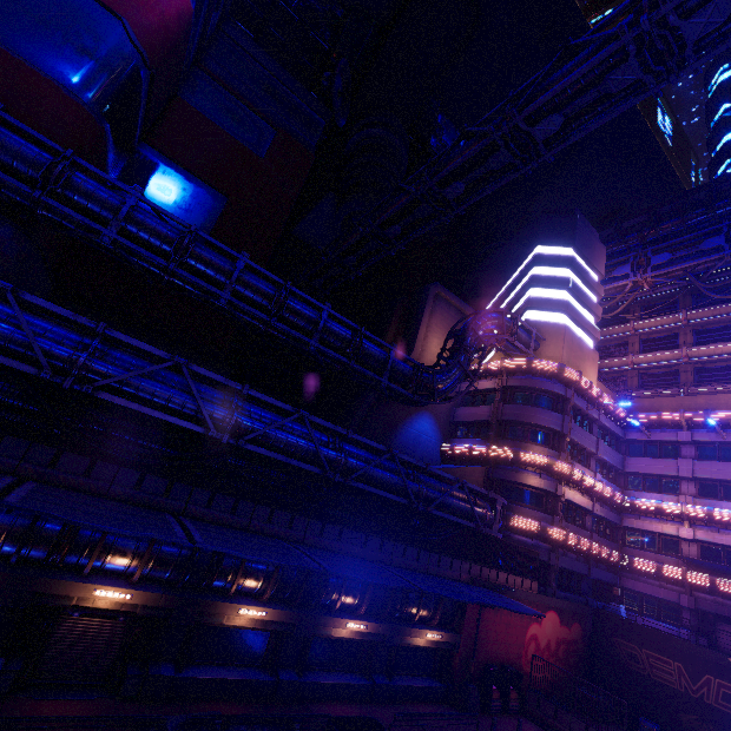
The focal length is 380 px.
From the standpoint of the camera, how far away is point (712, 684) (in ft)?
72.5

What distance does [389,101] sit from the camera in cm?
5133

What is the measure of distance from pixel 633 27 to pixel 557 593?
30109mm

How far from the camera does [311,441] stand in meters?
16.6

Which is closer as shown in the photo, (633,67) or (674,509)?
(633,67)

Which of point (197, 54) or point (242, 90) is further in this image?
point (242, 90)

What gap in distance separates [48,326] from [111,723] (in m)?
12.1

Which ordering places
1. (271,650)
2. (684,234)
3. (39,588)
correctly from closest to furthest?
(39,588) → (271,650) → (684,234)

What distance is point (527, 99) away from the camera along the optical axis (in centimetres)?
1563

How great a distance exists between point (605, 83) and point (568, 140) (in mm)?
2249

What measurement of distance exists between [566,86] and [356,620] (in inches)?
934

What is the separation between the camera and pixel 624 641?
1019 inches

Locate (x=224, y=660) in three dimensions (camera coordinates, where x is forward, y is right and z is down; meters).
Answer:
(14.54, -5.45, 11.43)

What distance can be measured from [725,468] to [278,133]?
4464cm

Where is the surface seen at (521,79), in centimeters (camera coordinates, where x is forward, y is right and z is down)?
(5583, 2301, -4211)

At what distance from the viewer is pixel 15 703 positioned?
10.6 metres

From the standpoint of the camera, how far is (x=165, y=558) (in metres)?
13.5

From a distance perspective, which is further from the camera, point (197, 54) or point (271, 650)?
point (197, 54)

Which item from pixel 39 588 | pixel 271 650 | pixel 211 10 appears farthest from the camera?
pixel 211 10

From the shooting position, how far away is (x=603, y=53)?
12.8 m

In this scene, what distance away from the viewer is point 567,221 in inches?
1492

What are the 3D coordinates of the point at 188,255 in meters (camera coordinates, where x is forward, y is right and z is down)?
(16.99, -8.03, -4.98)

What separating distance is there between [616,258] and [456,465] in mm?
33297
